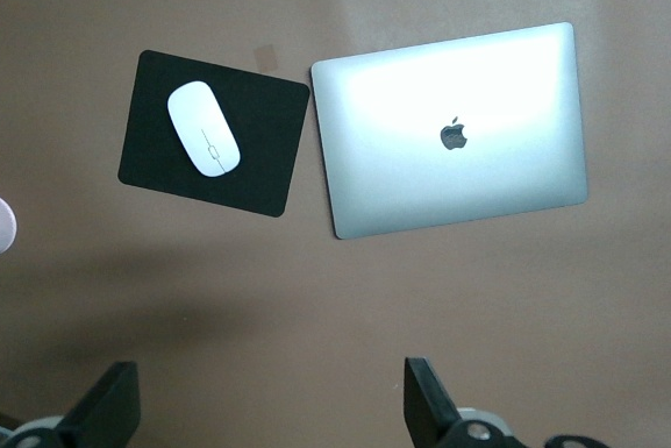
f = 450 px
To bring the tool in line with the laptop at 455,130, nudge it right.
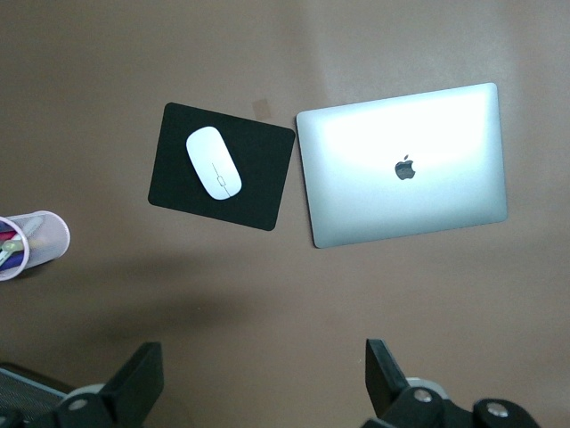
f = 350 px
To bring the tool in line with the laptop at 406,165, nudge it right.
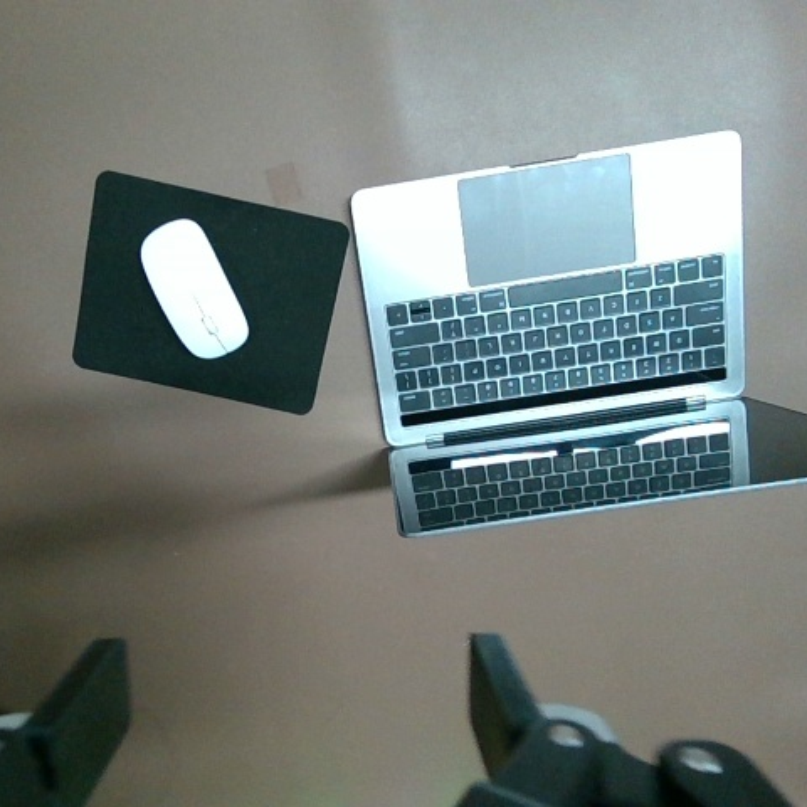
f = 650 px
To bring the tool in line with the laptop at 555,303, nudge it right.
